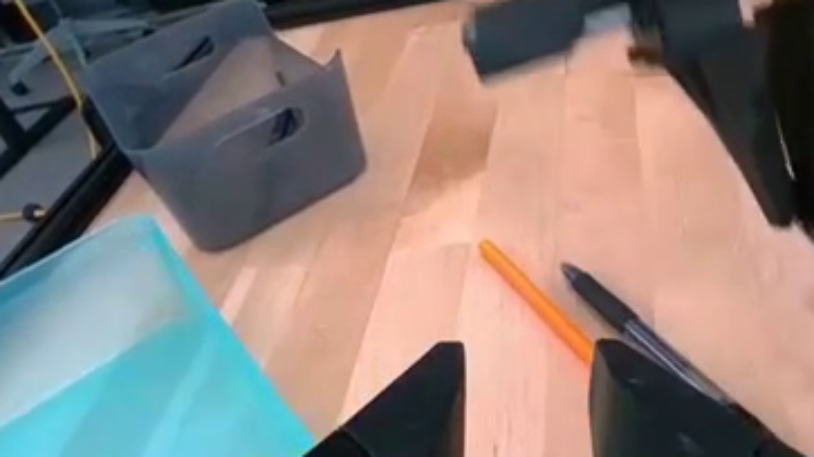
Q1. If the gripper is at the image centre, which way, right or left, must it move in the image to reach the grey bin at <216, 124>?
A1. left

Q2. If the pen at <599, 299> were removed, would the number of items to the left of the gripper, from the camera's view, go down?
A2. no

